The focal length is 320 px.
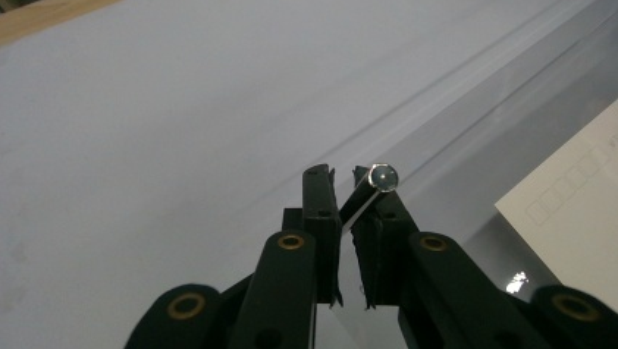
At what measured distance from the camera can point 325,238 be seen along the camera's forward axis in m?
0.082

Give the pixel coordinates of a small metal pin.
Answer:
(380, 178)

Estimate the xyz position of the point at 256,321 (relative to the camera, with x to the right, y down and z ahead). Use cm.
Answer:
(-0.9, 2.4, 5.2)

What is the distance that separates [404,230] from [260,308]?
40 mm

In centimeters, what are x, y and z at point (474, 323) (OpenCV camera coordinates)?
(2.6, 2.4, 5.0)

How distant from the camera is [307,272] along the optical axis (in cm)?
6.4

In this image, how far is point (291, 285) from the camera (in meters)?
0.060

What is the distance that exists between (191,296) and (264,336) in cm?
1.9

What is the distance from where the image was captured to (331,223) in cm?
8.1

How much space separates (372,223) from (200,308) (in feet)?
0.149

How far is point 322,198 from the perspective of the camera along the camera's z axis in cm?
9.0

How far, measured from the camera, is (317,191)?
0.311 ft

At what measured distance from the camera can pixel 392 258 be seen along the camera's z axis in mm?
79

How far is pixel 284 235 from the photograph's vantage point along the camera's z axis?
0.077 m
